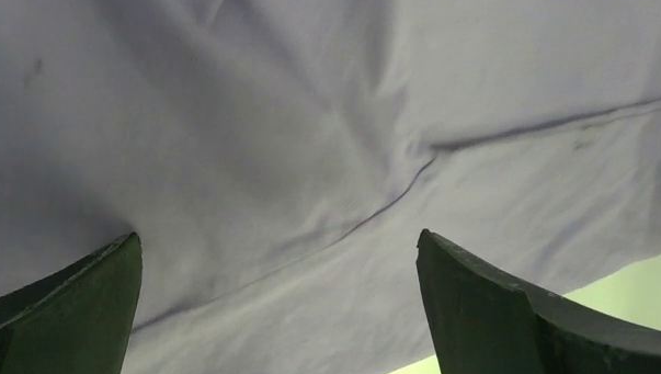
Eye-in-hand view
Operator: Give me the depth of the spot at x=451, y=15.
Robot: Depth: 196 mm.
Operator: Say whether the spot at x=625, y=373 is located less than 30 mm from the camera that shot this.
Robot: No.
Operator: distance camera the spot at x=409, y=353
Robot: It's about 252 mm away.
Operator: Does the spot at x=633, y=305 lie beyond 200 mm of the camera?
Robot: Yes.
